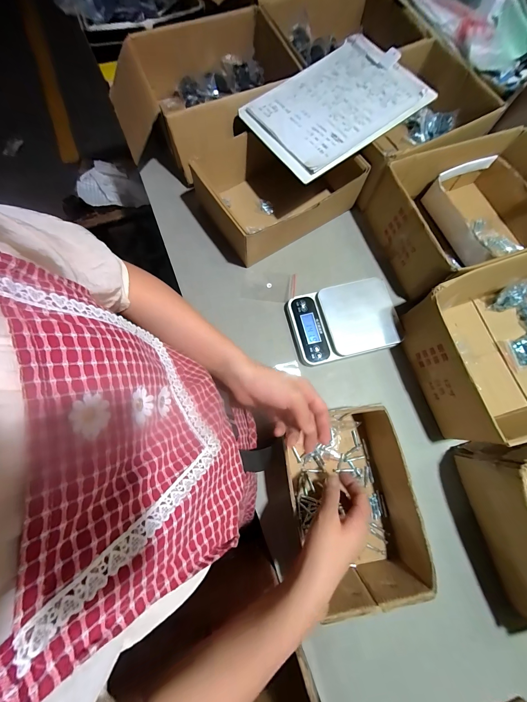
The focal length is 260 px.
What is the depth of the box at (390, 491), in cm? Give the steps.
Edges: (330, 411), (387, 610)
Physical size ≈ 32.6 cm
Size in pixels = √((387 - 330)² + (610 - 411)²) = 207 px
Depth = focal length · physical size / size in pixels = 260 · 32.6 / 207 = 40.9 cm
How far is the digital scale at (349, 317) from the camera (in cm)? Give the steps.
Edges: (291, 334), (394, 308)
Physical size ≈ 21.0 cm
Size in pixels = √((394 - 291)² + (334 - 308)²) = 106 px
Depth = focal length · physical size / size in pixels = 260 · 21.0 / 106 = 51.5 cm
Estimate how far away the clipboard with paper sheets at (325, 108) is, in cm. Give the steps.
Edges: (264, 144), (400, 56)
Physical size ≈ 31.6 cm
Size in pixels = √((400 - 264)² + (144 - 56)²) = 162 px
Depth = focal length · physical size / size in pixels = 260 · 31.6 / 162 = 50.7 cm
